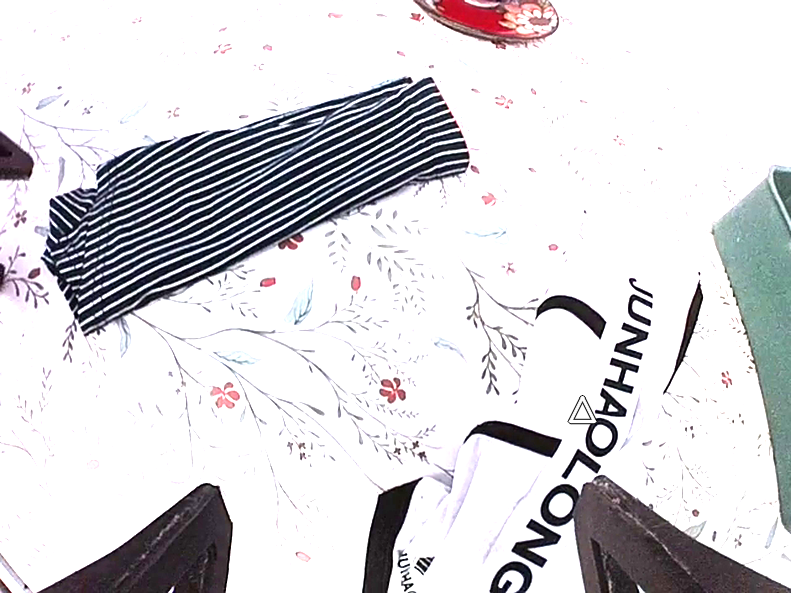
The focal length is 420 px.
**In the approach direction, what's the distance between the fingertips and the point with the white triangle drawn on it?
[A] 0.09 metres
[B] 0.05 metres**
A

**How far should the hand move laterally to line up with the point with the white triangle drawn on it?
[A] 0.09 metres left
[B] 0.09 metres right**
B

